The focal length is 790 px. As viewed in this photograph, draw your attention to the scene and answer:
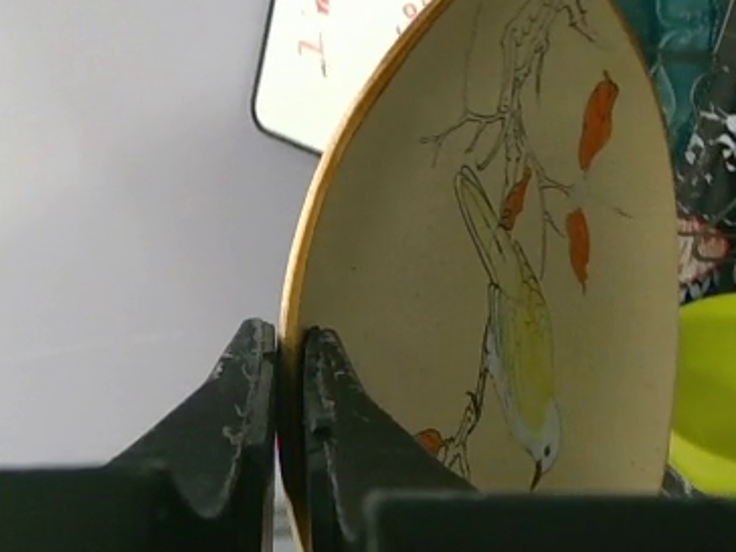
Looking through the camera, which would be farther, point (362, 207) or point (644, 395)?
point (644, 395)

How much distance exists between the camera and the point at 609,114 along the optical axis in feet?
0.691

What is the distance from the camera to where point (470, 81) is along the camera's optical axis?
17.2cm

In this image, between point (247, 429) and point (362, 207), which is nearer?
point (247, 429)

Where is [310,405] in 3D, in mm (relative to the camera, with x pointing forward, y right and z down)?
(104, -8, 17)

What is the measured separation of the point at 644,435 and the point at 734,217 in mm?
255

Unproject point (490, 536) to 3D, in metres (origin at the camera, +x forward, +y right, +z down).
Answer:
(0.038, 0.006, 0.012)

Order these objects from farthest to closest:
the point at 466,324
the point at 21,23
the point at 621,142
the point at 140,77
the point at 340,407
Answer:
the point at 140,77 > the point at 21,23 > the point at 621,142 > the point at 466,324 > the point at 340,407

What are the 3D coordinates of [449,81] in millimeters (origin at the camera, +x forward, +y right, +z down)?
(168, 17, -42)

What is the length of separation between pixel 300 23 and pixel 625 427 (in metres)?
0.495

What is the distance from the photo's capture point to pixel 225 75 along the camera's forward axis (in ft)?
2.210

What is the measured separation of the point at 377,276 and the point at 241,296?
625mm

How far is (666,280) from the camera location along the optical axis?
0.238m

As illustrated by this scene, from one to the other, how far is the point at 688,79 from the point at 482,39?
1.019 ft

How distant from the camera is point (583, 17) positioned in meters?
0.196

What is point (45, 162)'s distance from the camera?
2.125 ft

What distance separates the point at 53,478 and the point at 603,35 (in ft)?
0.649

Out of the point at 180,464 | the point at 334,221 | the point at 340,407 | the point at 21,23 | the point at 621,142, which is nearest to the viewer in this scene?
the point at 180,464

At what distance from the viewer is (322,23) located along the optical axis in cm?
62.5

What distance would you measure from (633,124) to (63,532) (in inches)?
8.23

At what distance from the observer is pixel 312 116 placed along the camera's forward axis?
2.122 feet

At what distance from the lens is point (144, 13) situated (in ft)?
2.054

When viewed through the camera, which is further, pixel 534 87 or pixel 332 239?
pixel 534 87
